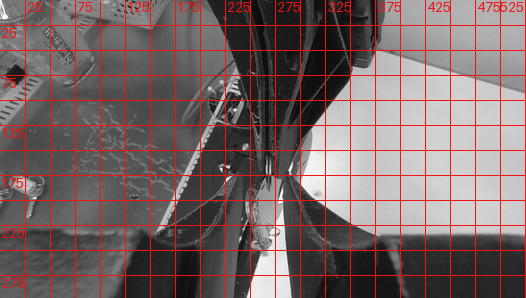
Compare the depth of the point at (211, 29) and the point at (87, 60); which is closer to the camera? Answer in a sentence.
Comparing how far the point at (211, 29) and the point at (87, 60) are from the camera, the nearer is the point at (87, 60).

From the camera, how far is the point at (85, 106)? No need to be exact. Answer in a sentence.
The point at (85, 106) sits 49 centimetres from the camera.

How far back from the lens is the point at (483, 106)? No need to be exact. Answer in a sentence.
The distance from the camera to the point at (483, 106) is 56 centimetres.

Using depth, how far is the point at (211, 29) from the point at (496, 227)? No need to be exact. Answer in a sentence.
The actual distance between the point at (211, 29) and the point at (496, 227) is close to 67 centimetres.

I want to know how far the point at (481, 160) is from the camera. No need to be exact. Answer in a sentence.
From the viewpoint of this photo, the point at (481, 160) is 50 centimetres away.

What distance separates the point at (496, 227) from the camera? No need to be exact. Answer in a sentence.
The z-distance from the camera to the point at (496, 227) is 45 centimetres.

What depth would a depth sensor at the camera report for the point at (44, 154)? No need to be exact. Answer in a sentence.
In this image, the depth of the point at (44, 154) is roughly 45 centimetres.

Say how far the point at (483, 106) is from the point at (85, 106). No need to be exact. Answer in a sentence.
As the crow flies, the point at (483, 106) to the point at (85, 106) is 80 centimetres.

